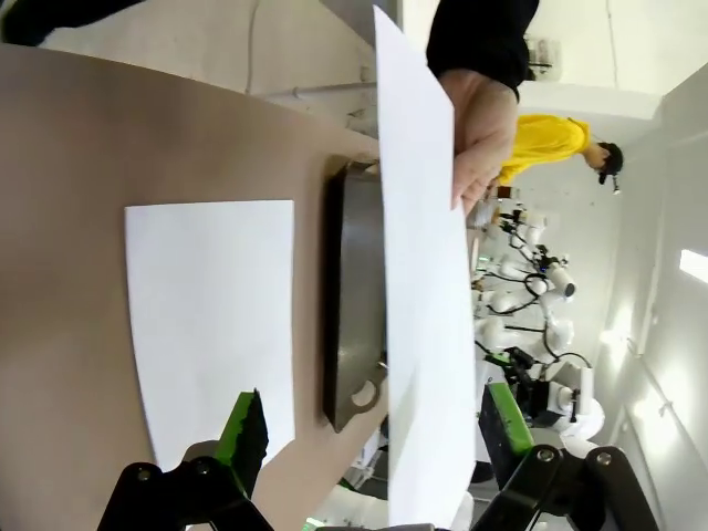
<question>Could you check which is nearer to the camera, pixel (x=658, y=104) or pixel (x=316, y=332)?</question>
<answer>pixel (x=316, y=332)</answer>
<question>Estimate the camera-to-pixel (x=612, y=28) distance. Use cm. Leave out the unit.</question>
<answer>300.5</answer>
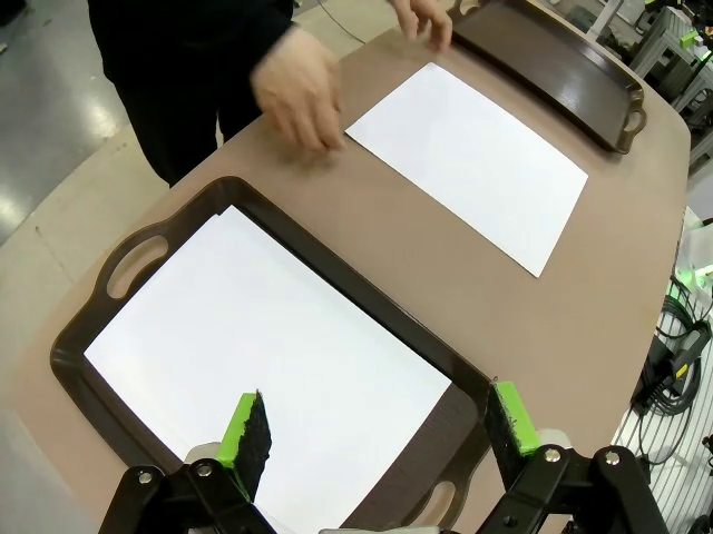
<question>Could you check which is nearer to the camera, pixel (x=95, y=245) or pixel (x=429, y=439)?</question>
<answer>pixel (x=429, y=439)</answer>
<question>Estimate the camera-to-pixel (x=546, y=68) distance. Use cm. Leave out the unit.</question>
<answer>60.5</answer>
